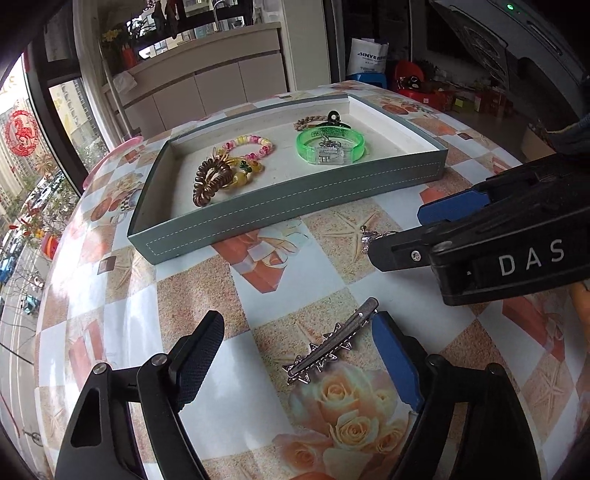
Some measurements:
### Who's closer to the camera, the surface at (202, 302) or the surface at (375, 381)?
surface at (375, 381)

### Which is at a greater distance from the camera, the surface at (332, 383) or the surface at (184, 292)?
surface at (184, 292)

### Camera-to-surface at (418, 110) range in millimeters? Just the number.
313

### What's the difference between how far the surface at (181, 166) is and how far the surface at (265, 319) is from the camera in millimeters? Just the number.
136

